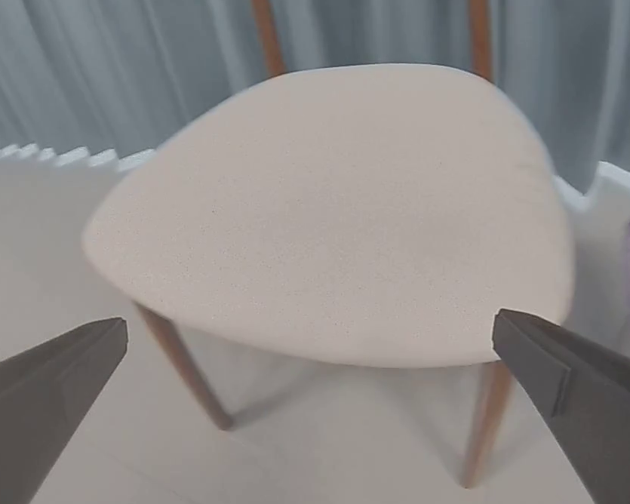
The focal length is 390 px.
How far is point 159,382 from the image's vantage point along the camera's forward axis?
0.710 metres

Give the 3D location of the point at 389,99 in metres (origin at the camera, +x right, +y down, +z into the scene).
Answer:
(0.082, -0.159, 0.392)

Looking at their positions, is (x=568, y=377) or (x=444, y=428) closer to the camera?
(x=568, y=377)

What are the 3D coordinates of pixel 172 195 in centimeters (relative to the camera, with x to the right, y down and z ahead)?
(-12.6, -4.5, 33.4)

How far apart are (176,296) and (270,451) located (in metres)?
0.439

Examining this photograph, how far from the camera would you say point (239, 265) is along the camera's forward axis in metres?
0.273

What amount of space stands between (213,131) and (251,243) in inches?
7.21

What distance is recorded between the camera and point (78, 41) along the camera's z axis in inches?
34.48

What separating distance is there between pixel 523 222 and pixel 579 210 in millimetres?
671

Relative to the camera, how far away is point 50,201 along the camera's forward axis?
1.160 meters

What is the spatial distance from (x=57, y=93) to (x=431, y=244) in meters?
1.330

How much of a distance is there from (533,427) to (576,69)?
0.620 m

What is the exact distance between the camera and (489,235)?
24.8 cm

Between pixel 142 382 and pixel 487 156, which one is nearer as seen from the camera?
pixel 487 156

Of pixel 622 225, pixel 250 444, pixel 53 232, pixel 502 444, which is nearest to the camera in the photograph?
pixel 502 444

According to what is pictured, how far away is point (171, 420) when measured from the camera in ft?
2.168

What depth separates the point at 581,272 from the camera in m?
0.676

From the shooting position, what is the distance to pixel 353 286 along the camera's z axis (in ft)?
0.805

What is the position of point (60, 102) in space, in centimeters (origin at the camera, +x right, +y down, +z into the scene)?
(-86.7, -45.4, 109.9)

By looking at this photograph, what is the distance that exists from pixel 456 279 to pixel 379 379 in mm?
464

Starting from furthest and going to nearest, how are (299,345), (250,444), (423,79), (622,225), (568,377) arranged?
(622,225), (250,444), (423,79), (299,345), (568,377)

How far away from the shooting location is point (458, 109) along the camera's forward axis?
35.4 cm

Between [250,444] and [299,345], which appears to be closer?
[299,345]
